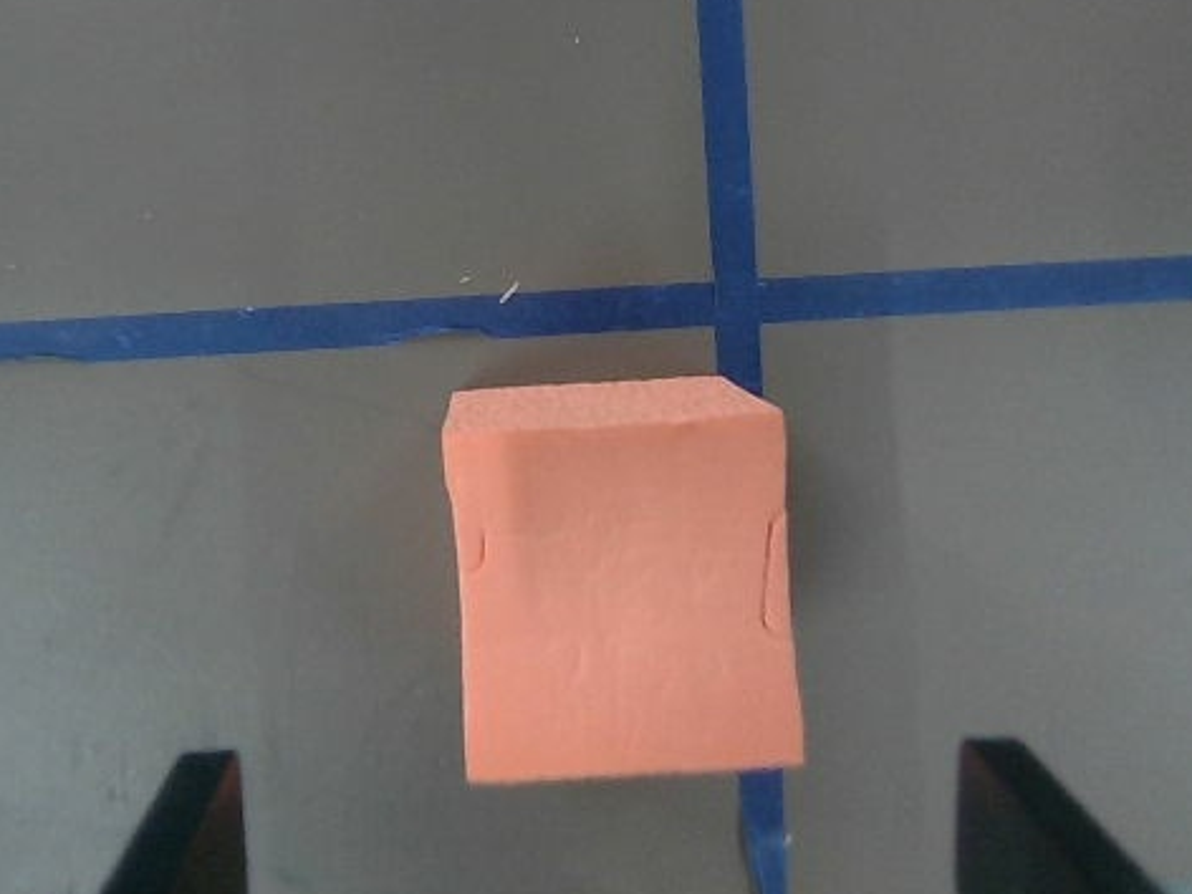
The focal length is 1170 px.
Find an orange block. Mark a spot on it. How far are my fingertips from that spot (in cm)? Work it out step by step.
Where the fingertips would meet: at (592, 772), depth ≈ 16.0 cm
Orange block: at (619, 508), depth ≈ 20.3 cm
Forward = object depth - fingertip depth = 20.3 - 16.0 = 4.3 cm
Right of the fingertips ≈ 0.8 cm
Down from the fingertips ≈ -3.0 cm
Straight-line distance = √(forward² + right² + down²) = √(4.3² + 0.8² + (-3.0)²) = 5.3 cm
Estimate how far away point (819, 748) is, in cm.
26.3
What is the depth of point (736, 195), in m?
0.253
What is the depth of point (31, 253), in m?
0.254
